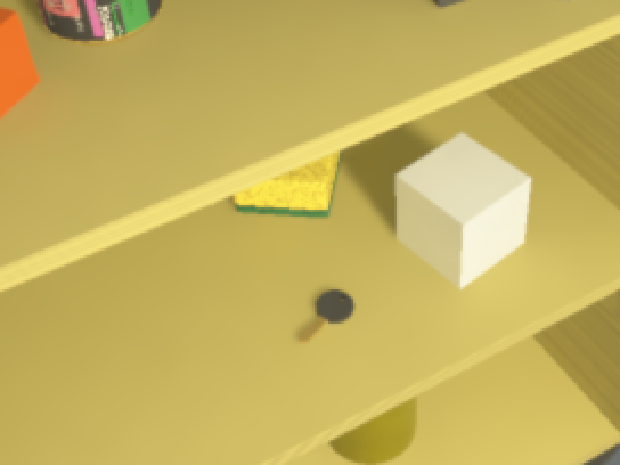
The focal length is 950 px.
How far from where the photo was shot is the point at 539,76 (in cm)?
58.7

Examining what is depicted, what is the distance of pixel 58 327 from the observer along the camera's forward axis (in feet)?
1.775

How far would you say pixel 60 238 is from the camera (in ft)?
1.060

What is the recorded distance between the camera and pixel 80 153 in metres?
0.352

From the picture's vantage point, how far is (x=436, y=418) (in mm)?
702

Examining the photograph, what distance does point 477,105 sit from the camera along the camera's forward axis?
64.6cm

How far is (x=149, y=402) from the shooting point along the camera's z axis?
0.503m

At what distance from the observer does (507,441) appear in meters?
0.686
